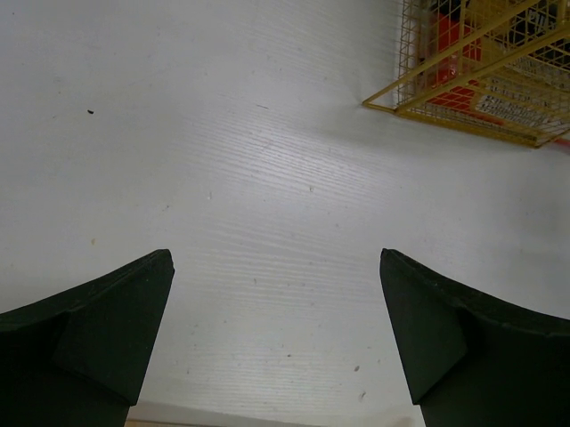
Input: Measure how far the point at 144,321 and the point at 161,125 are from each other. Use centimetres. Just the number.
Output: 19.1
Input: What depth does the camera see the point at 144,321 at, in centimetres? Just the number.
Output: 12.4
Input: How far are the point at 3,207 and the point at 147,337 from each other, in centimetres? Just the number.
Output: 19.0
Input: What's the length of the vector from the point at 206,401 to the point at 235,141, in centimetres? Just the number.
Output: 21.5
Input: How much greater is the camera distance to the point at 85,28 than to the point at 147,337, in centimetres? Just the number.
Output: 13.0
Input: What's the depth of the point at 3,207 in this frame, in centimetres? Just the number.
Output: 23.7
